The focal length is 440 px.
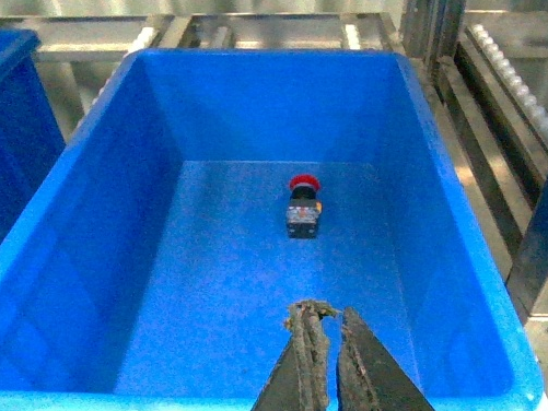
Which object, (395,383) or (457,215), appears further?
(457,215)

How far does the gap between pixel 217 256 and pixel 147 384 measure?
0.169 metres

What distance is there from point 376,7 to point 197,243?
818 millimetres

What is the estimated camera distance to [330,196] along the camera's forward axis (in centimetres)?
58.9

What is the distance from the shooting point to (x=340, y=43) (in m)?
1.074

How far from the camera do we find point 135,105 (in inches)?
20.93

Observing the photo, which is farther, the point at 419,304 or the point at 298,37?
the point at 298,37

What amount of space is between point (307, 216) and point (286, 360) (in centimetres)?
44.6

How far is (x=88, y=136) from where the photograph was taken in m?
0.416

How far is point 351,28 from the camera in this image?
1.029 meters

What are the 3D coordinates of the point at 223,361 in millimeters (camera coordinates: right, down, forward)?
(-48, 148, 411)

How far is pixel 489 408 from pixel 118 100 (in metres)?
0.450

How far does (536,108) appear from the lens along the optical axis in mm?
738

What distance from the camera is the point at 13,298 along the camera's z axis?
0.293 metres

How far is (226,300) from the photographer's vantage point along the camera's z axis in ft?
1.538

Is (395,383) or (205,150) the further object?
(205,150)

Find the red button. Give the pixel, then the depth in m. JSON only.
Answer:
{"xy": [302, 206], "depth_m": 0.533}

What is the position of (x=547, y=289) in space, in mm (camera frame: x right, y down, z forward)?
(227, 69, 345)
